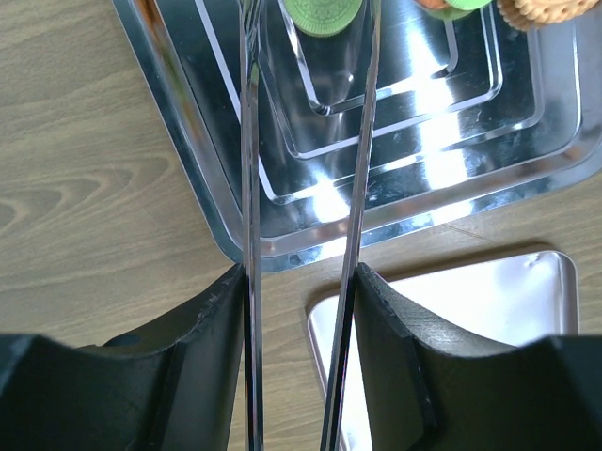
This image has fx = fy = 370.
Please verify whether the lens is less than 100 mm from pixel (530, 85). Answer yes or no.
no
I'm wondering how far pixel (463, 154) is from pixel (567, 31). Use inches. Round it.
3 in or so.
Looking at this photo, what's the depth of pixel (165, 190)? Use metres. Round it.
The depth is 0.24 m.
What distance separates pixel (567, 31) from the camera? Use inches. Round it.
It's about 8 in away.
